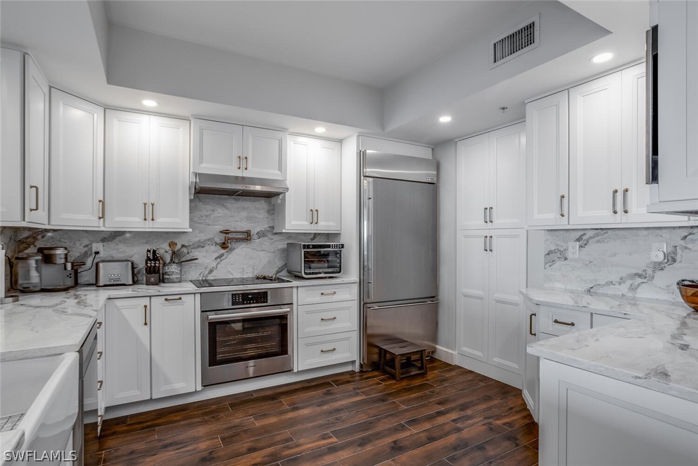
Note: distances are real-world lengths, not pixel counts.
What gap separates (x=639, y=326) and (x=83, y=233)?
12.4 feet

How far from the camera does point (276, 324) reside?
3.33 m

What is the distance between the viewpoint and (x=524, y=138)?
330cm

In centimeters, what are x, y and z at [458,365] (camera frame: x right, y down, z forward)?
(113, 137, 387)

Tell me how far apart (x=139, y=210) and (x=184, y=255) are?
620 mm

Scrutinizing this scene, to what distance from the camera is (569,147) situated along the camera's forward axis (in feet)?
8.52

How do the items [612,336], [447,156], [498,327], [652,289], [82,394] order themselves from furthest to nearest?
1. [447,156]
2. [498,327]
3. [652,289]
4. [82,394]
5. [612,336]

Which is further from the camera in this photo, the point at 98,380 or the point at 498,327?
the point at 498,327

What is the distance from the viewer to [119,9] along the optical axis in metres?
2.42

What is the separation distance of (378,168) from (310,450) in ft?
8.28

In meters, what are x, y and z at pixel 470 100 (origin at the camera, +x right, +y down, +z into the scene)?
(0.93, -1.02, 2.87)

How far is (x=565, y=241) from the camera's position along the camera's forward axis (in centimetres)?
294

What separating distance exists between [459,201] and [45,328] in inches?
137

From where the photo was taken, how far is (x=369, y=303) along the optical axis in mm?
3730

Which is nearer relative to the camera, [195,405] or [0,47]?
[0,47]

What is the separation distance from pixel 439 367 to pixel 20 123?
3829 mm

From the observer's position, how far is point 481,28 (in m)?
2.65

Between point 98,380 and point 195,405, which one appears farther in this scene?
point 195,405

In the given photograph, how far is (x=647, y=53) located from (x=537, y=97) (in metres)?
1.99

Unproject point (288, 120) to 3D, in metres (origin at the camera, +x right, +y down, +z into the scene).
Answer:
(-0.53, -1.00, 3.33)

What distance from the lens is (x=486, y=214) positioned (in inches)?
144

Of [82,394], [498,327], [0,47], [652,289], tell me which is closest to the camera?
[82,394]

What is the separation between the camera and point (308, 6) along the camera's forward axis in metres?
2.40
